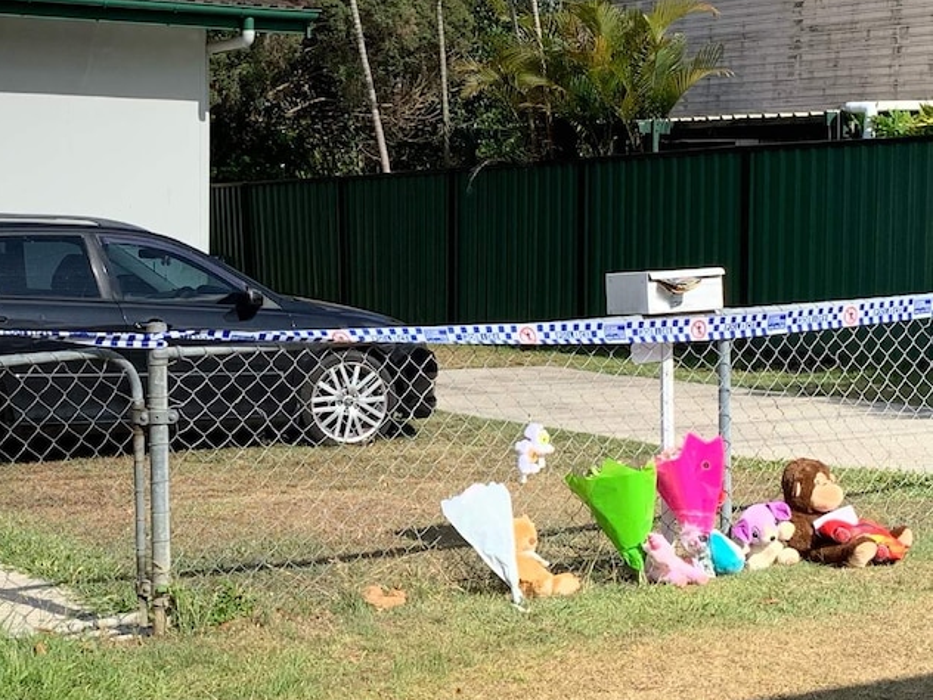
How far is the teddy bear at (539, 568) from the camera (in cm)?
650.4
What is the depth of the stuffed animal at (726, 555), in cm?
684.0
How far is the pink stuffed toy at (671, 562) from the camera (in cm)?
664.8
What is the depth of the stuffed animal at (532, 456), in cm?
679.3
